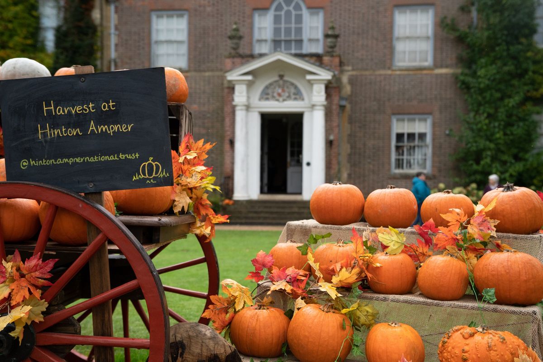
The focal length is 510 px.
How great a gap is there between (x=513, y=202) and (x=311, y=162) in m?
11.2

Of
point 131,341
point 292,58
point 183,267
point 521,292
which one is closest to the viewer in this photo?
point 131,341

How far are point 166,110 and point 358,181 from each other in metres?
13.0

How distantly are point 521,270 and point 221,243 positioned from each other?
707 centimetres

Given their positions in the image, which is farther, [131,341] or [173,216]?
[173,216]

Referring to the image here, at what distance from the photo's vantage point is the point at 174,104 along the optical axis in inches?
124

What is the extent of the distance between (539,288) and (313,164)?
1143cm

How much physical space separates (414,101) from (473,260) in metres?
12.6

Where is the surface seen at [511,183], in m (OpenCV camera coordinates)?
(1.46, 0.02, 3.11)

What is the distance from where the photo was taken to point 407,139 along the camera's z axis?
1496 centimetres

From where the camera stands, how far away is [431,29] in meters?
14.9

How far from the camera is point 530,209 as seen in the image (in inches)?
116

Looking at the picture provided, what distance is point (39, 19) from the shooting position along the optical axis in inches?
599

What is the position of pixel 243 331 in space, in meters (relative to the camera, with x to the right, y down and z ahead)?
(-0.16, 0.85, 2.88)

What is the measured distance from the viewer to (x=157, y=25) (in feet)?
51.0

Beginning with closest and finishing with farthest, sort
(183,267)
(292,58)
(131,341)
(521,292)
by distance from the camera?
1. (131,341)
2. (521,292)
3. (183,267)
4. (292,58)

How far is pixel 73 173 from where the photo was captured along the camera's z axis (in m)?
2.28

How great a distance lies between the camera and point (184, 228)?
3059mm

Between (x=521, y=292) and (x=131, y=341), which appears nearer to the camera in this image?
(x=131, y=341)

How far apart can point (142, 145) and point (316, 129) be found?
463 inches

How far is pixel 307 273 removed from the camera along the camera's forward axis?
300 centimetres

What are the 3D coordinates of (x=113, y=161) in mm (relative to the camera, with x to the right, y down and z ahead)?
(-712, -87, 2303)

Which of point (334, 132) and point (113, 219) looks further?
point (334, 132)
